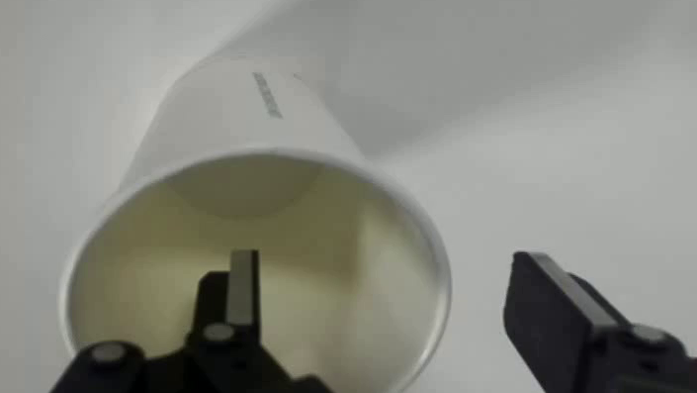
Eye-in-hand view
| nearer item, the spot at pixel (x=172, y=59) vs the spot at pixel (x=570, y=166) | the spot at pixel (x=172, y=59) |
| which nearer the spot at pixel (x=402, y=332) vs the cup at (x=311, y=247) | the spot at pixel (x=402, y=332) |
| lens-to-spot at pixel (x=644, y=135) distance | 23.7 cm |
| distance from camera to the spot at pixel (x=667, y=51) | 22.4 cm |
| camera depth of the spot at pixel (x=259, y=52) | 20.0 cm |
